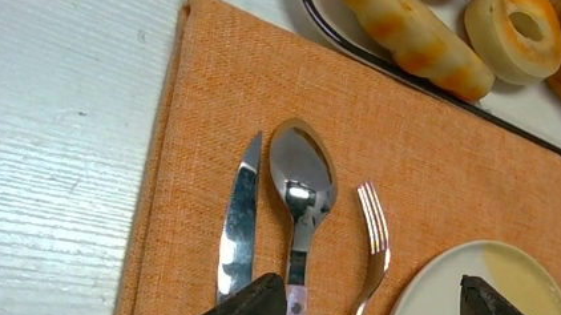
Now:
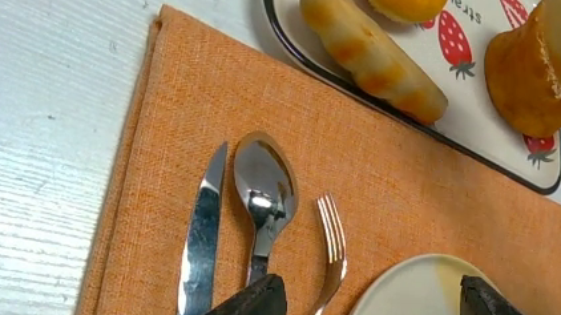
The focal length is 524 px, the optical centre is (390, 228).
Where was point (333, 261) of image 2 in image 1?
[375, 252]
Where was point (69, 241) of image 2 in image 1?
[105, 241]
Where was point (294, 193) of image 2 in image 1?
[333, 182]
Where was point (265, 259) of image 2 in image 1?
[303, 254]
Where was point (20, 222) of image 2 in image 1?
[55, 223]
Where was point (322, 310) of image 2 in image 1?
[365, 303]
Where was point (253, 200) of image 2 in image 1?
[290, 191]
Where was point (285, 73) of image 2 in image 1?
[320, 55]
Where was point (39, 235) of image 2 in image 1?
[74, 236]
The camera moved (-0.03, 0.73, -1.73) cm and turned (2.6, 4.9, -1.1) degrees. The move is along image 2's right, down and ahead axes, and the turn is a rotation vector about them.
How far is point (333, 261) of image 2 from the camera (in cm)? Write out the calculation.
Match in image 1: (375, 252)
Lens distortion: small
With the camera's turn undone = (375, 252) rotated by (-2.6, -4.9, 1.1) degrees = (329, 275)
Parallax in y = 275 − 261 = 14 px
Pixels from centre = 275 − 228 = 47 px
Depth = (focal length × move down − pixels from centre × move ahead) / parallax = (524 × 0.73 − 47 × (-1.73)) / 14 = (382.52 − (-81.31)) / 14 = 463.83 / 14 = 33.1 cm
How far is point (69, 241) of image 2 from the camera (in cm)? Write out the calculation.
Match in image 1: (105, 241)
Lens distortion: small
With the camera's turn undone = (105, 241) rotated by (-2.6, -4.9, 1.1) degrees = (43, 260)
Parallax in x = 43 − 69 = -26 px
Pixels from centre = 43 − 390 = -347 px
Depth = (focal length × move right − pixels from centre × move ahead) / parallax = (524 × (-0.03) − (-347) × (-1.73)) / (-26) = (-15.72 − 600.31) / (-26) = -616.03 / (-26) = 23.7 cm
